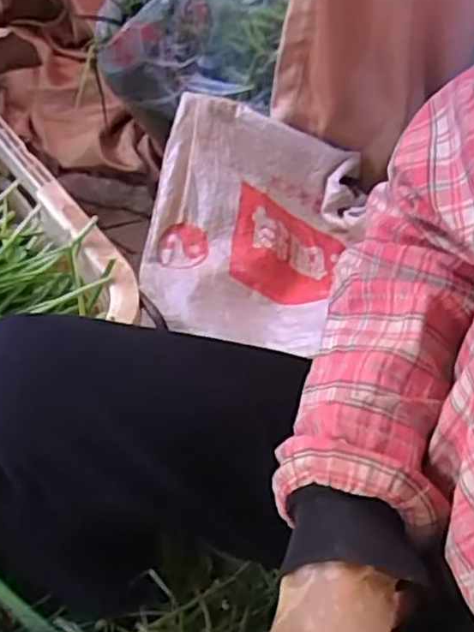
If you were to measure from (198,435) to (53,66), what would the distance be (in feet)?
3.123

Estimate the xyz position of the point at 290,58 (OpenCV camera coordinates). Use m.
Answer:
(0.056, -0.277, 0.772)

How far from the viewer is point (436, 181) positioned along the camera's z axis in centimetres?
36.8

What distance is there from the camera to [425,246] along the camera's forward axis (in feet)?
1.254

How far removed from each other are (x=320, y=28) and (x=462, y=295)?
45.1cm

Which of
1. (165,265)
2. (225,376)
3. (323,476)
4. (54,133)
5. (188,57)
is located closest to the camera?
(323,476)

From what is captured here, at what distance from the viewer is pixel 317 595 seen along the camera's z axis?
0.302m

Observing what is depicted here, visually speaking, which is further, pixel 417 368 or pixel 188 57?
pixel 188 57

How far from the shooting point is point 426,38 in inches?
29.86

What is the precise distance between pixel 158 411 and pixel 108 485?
0.054m

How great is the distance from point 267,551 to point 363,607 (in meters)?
0.178

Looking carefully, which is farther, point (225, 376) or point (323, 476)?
point (225, 376)

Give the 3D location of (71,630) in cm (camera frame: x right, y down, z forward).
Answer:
(-14.6, 27.8, 57.5)

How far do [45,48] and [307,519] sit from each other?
1103 millimetres

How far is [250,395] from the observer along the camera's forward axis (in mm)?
441

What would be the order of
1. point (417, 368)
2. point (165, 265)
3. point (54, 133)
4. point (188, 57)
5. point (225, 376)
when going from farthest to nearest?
point (54, 133)
point (188, 57)
point (165, 265)
point (225, 376)
point (417, 368)

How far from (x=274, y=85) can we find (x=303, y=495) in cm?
57.8

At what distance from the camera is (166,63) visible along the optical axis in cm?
86.0

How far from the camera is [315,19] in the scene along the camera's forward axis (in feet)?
2.360

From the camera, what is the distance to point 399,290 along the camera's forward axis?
37.1 cm

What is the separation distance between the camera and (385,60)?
76.7 cm

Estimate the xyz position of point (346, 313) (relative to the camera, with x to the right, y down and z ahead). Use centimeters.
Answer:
(6.2, 0.0, 39.4)
